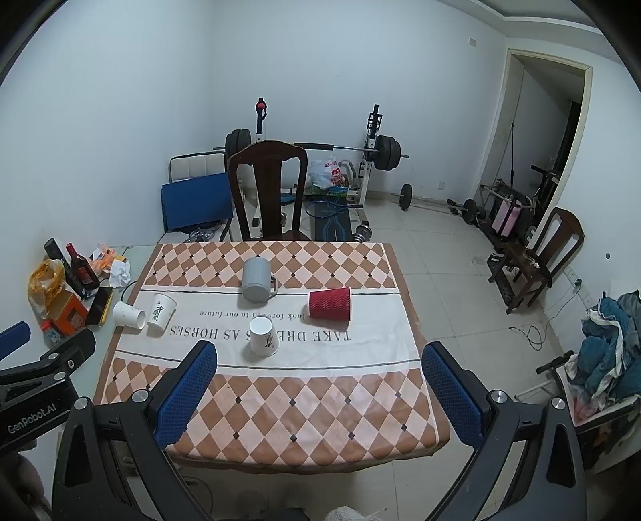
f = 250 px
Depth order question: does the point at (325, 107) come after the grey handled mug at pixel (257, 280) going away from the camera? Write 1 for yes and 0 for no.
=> 1
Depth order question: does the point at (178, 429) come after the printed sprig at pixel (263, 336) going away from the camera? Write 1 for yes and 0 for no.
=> 0
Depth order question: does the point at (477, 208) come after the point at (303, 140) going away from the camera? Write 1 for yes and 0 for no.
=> 1
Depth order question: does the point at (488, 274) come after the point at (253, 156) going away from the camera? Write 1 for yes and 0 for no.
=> 1
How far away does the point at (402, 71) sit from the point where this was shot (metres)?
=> 1.67
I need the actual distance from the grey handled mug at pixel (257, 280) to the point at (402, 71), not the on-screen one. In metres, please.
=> 2.37
